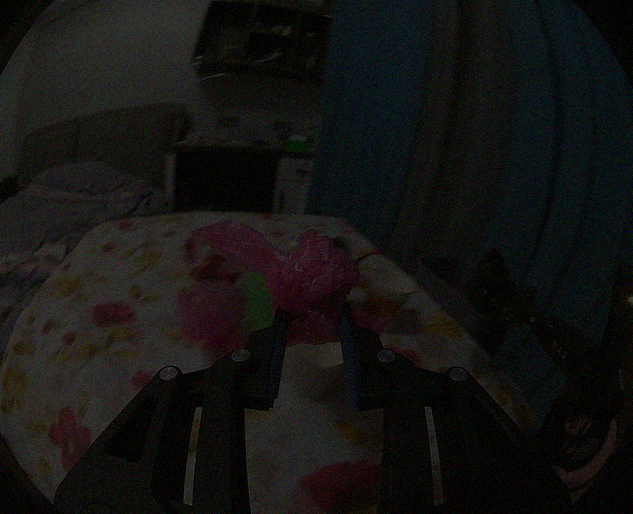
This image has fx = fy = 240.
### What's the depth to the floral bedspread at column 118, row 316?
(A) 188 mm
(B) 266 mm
B

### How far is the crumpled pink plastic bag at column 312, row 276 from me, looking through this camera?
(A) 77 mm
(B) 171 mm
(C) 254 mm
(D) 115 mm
D

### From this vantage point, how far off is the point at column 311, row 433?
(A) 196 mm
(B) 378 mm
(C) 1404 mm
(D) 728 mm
A

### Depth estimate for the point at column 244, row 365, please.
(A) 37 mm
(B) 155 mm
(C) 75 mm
C

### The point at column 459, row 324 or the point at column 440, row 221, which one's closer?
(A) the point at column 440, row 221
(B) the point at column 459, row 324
B

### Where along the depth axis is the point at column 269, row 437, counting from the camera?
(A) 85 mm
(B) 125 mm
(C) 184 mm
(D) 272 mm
C

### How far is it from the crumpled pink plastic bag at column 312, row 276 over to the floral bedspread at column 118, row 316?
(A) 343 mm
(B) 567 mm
A

